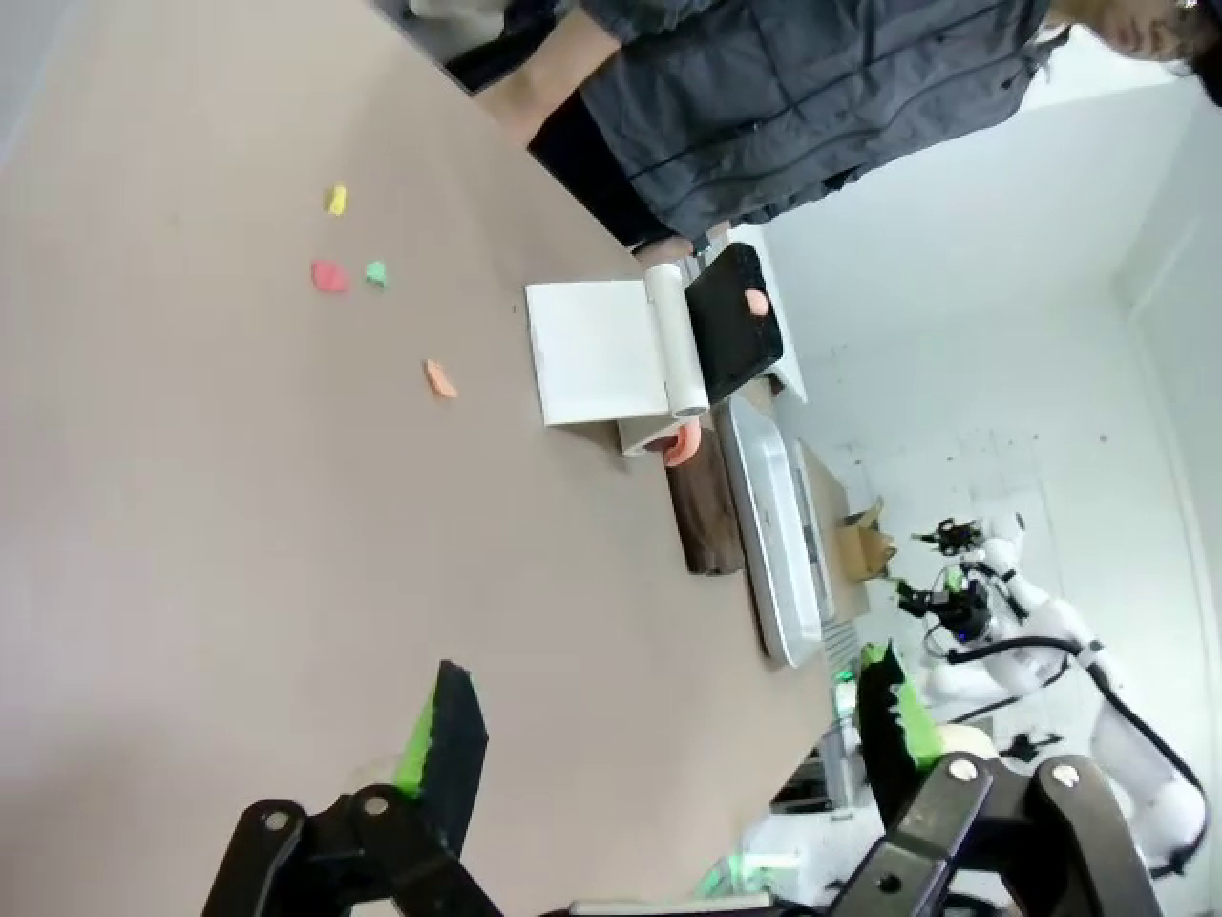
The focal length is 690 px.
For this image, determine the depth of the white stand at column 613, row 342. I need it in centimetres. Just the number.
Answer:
46.4
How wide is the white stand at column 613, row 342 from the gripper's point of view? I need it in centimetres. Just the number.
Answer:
10.8
